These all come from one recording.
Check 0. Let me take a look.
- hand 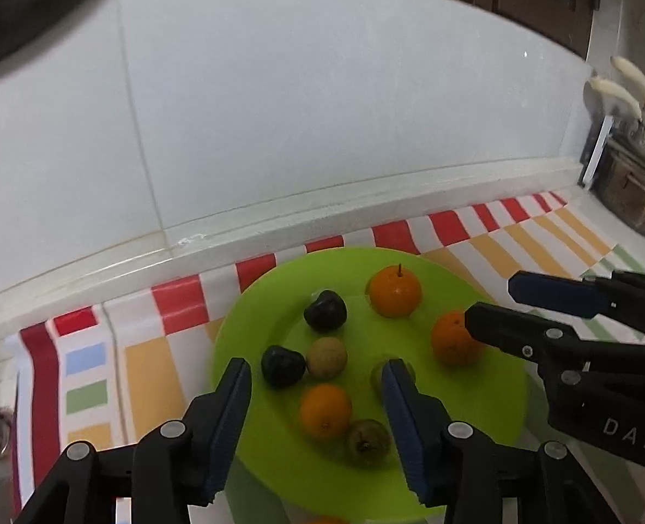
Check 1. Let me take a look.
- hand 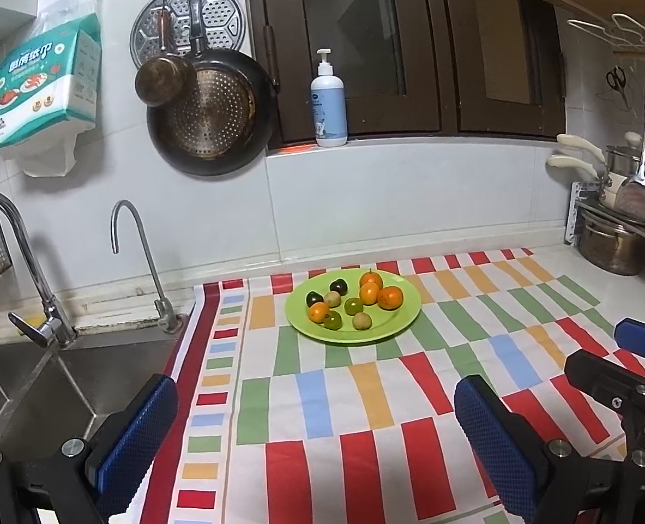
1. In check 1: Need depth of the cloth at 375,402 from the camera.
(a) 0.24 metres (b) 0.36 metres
(b)
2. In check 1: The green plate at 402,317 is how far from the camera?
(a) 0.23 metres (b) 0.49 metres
(b)
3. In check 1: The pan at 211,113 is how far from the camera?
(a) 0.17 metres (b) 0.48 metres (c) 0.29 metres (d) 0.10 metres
(b)
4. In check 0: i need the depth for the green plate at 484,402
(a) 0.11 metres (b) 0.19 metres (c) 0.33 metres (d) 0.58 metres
(b)
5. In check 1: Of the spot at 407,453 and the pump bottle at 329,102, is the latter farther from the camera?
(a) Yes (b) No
(a)
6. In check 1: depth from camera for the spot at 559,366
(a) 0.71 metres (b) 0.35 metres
(b)
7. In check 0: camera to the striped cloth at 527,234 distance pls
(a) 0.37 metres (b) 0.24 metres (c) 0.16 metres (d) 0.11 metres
(a)
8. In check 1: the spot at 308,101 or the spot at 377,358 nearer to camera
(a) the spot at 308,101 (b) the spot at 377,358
(b)
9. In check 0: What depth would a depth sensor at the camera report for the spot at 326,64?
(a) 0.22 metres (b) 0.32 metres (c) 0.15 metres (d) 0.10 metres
(a)
